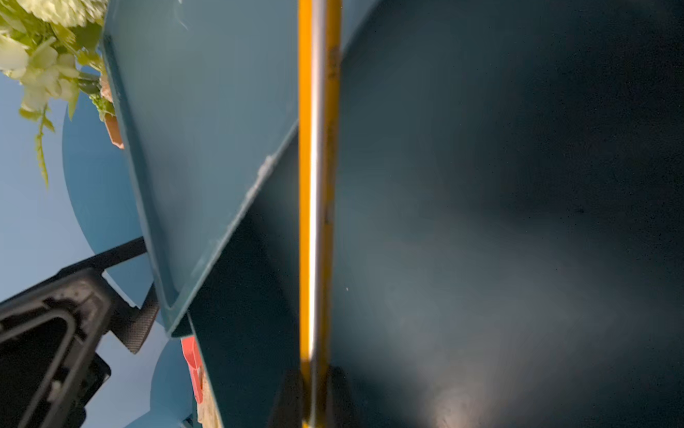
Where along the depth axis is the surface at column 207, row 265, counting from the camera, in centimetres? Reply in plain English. The depth at the surface at column 207, row 265 is 11 cm.
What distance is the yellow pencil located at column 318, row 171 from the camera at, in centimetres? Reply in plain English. The estimated depth of the yellow pencil located at column 318, row 171 from the camera is 7 cm.
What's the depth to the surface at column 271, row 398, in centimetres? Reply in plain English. The estimated depth of the surface at column 271, row 398 from the camera is 15 cm.
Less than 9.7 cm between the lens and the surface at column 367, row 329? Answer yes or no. No.
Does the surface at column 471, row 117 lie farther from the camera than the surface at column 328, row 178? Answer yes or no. Yes.
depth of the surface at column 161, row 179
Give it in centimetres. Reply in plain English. The distance from the camera to the surface at column 161, row 179 is 14 cm.
